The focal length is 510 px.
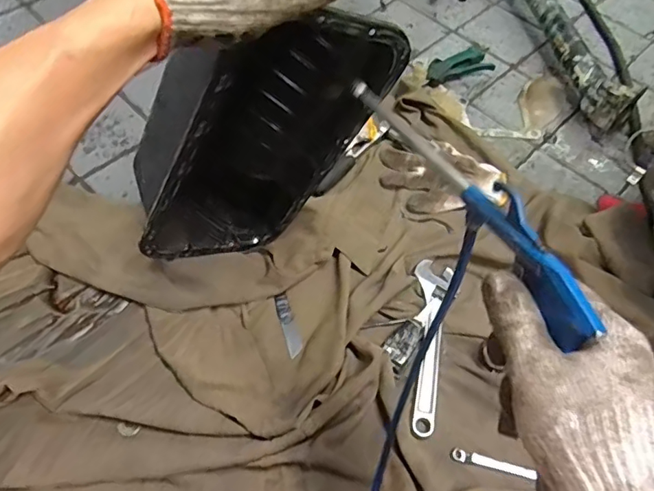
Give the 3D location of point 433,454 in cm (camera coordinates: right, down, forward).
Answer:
(12.9, 25.3, 61.4)

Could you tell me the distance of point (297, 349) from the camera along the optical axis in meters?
0.68

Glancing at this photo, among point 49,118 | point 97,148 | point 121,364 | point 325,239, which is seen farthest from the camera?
point 97,148

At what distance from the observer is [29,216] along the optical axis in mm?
302

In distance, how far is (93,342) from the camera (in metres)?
0.66

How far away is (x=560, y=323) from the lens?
29.2 cm

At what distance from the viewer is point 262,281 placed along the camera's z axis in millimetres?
708

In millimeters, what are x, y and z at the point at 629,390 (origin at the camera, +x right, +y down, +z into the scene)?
(156, 75, 262)

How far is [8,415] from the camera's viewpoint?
59.8 centimetres

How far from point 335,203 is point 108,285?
0.35 meters

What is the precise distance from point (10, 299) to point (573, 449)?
0.71m

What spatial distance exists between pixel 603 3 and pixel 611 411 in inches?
42.86

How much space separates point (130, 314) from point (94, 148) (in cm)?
32.2

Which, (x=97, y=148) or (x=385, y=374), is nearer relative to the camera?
(x=385, y=374)

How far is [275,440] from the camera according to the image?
588 millimetres

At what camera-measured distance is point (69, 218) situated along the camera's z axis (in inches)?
29.75

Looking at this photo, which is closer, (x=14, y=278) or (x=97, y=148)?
(x=14, y=278)

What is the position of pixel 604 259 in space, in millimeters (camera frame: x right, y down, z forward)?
(405, 21, 742)

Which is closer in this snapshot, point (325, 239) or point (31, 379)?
point (31, 379)

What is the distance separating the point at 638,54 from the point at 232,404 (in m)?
0.98

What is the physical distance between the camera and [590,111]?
87.6 cm

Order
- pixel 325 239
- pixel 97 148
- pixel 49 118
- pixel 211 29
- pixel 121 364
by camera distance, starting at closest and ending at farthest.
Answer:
1. pixel 49 118
2. pixel 211 29
3. pixel 121 364
4. pixel 325 239
5. pixel 97 148

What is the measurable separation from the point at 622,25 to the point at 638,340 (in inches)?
39.17
